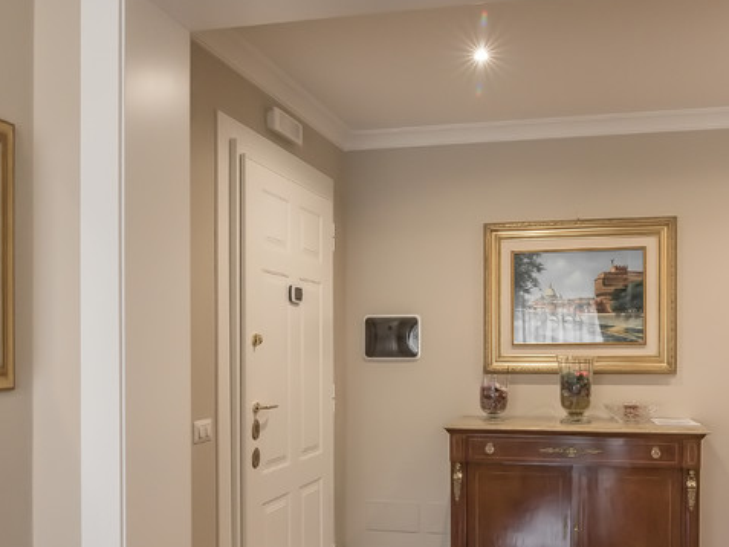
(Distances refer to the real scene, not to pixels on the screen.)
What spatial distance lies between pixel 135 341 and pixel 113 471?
35cm

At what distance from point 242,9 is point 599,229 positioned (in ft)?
7.31

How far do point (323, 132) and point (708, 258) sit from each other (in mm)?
2235

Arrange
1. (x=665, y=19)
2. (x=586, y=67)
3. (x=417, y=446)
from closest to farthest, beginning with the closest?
1. (x=665, y=19)
2. (x=586, y=67)
3. (x=417, y=446)

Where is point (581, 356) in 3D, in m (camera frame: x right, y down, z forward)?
(1.22, 0.47, 3.47)

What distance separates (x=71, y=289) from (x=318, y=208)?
1840 millimetres

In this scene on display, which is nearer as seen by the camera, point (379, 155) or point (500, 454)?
point (500, 454)

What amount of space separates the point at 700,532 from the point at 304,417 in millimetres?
2150

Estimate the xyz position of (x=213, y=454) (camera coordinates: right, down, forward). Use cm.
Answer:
(-57, 73, 269)

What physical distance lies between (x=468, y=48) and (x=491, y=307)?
146 cm

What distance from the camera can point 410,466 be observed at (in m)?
3.79

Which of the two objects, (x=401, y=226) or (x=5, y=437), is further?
(x=401, y=226)

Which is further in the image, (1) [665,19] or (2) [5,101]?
(1) [665,19]

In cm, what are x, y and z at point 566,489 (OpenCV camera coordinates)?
(101, 108, 305)

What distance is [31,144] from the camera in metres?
2.03

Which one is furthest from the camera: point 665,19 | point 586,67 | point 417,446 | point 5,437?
point 417,446

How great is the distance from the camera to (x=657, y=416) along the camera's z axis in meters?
3.32

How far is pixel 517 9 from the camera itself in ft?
8.16

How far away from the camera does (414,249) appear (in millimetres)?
3943

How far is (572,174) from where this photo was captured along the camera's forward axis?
363cm

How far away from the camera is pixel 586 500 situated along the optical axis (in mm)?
3004

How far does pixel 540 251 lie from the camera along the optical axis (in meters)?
3.65

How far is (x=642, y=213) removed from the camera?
11.4 feet
